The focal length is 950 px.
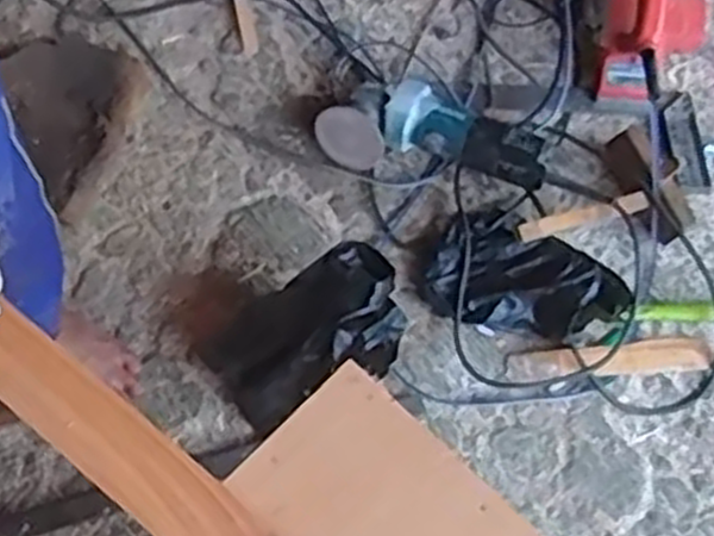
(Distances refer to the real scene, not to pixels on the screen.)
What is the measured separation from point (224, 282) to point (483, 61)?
0.443 m

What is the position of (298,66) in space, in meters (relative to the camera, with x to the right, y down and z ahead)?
(-0.079, -0.259, 1.219)

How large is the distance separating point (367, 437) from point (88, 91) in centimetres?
74.5

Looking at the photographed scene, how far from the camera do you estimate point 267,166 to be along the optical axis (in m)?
1.164

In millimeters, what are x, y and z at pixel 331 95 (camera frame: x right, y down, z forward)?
(-36, -219, 1209)

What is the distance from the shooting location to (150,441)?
545mm

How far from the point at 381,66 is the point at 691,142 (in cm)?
39.6

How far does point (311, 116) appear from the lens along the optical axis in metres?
1.195

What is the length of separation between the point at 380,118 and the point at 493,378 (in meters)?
0.334

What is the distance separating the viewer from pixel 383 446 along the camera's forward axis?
0.575m

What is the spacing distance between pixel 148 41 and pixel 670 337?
2.432 feet

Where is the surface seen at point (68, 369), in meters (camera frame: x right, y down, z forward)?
(-0.175, 0.061, 0.559)

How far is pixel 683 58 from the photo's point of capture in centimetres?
125.5

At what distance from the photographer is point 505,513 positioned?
0.567 meters

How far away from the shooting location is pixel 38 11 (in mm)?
1196

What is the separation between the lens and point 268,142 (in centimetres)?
117.7

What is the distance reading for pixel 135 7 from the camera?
121.9 centimetres
